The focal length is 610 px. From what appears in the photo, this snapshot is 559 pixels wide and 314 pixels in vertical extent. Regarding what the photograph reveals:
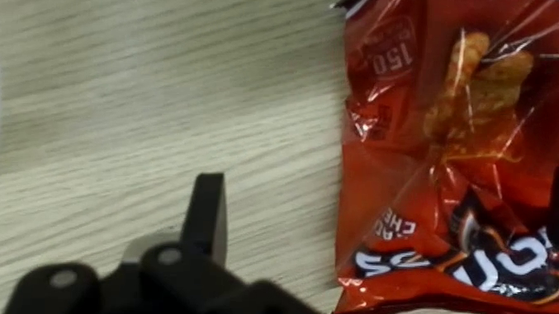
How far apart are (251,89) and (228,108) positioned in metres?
0.011

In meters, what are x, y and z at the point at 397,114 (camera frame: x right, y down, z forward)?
(0.038, -0.014, 0.193)

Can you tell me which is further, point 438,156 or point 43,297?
point 438,156

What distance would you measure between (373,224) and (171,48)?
8.9 cm

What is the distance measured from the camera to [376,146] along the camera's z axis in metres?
0.204

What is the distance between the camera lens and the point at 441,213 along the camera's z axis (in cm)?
18.5

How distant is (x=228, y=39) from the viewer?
20.3cm

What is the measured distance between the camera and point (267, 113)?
21.6 cm

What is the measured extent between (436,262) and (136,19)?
12.5 centimetres

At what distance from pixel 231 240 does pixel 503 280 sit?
0.101 metres

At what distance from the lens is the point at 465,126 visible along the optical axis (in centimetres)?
18.2

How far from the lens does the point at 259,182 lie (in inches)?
9.01

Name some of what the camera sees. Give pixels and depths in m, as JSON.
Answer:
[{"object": "red chip bag", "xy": [476, 117], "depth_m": 0.181}]

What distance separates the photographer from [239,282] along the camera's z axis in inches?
4.23

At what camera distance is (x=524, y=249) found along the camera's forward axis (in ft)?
0.618

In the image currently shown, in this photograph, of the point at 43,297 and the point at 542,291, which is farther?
the point at 542,291

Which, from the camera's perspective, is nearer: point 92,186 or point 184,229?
point 184,229

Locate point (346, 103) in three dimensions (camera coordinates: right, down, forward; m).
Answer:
(0.023, -0.019, 0.211)
